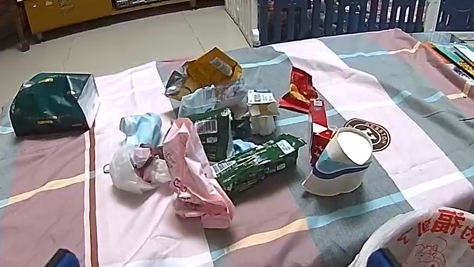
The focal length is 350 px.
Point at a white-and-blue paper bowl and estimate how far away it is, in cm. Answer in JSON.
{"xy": [341, 164], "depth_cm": 39.8}
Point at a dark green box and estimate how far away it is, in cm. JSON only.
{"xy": [53, 107], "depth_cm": 56.1}
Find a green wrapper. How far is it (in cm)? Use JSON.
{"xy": [259, 161], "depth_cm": 45.2}
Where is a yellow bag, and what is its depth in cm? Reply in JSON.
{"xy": [210, 67], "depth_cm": 55.0}
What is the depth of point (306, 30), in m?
1.81
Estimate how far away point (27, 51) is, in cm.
217.0
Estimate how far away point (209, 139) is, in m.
0.48
